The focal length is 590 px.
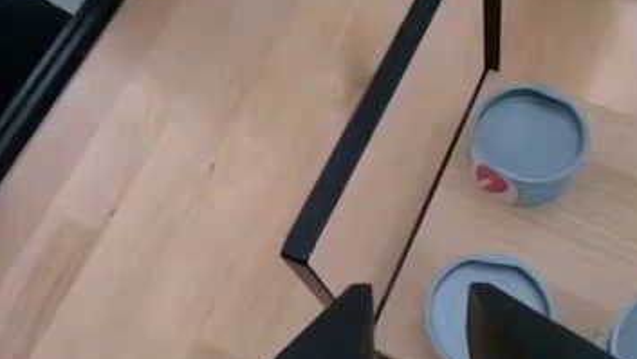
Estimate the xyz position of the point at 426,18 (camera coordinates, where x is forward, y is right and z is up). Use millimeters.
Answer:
(231, 44, 64)

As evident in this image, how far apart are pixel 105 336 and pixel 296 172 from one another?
0.163 m

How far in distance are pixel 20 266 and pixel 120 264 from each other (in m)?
0.069

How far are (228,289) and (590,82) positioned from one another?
29.3 cm

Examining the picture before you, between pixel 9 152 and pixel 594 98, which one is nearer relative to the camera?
pixel 594 98

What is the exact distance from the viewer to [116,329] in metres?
0.376

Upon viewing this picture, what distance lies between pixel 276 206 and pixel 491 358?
0.317 metres

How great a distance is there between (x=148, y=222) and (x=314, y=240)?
238mm

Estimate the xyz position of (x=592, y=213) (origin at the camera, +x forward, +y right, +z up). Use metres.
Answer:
(0.324, 0.161, -0.020)

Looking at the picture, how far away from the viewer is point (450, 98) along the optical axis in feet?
1.363

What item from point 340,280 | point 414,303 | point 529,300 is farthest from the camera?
point 340,280

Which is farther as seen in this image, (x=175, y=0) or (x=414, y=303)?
(x=175, y=0)

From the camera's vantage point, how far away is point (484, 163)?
314 millimetres

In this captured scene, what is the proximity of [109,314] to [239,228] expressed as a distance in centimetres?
9.9

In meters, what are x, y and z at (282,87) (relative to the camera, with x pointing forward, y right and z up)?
(0.439, -0.025, 0.068)

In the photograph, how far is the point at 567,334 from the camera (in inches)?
3.01

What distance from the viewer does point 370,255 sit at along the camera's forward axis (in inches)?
14.66

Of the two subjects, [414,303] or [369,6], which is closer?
[414,303]

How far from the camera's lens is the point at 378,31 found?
1.477 feet

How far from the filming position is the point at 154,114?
0.445 meters

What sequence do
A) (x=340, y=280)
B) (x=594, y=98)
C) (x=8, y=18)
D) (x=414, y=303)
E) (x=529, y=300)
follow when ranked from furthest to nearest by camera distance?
(x=8, y=18), (x=594, y=98), (x=340, y=280), (x=414, y=303), (x=529, y=300)

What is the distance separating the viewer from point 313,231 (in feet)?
0.646

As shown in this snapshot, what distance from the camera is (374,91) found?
0.218 meters
